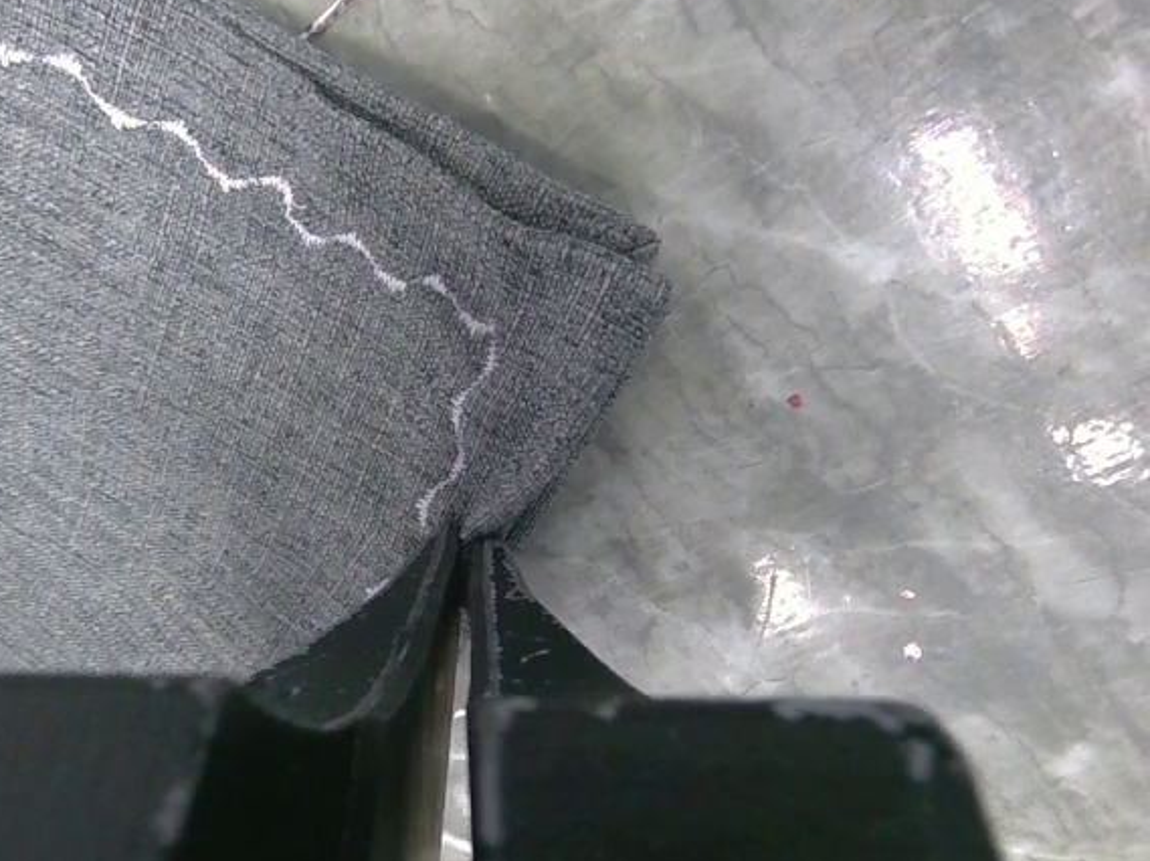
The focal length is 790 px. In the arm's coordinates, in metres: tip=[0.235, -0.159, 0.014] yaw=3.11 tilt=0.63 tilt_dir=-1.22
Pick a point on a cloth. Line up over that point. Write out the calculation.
Cloth: pixel (217, 322)
Spot straight below the gripper: (478, 540)
Gap right in the image ≈ -0.051 m
Gap up in the image ≈ 0.041 m
Image right, in the arm's axes = (cos(yaw), sin(yaw)) = (cos(3.11), sin(3.11)) = (-1.000, 0.032)
Image up, in the arm's axes = (-sin(yaw), cos(yaw)) = (-0.032, -1.000)
Move = gap right × image right + gap up × image up = -0.051 × (-1.000, 0.032) + 0.041 × (-0.032, -1.000) = (0.050, -0.043) m
Goal = tip + move = (0.235, -0.159) + (0.050, -0.043) = (0.285, -0.202) m
Distance to move = √(0.050² + (-0.043)²) = 0.066 m
Lined up before the move (within 0.02 m)? 0.066 ≥ 0.02, so no
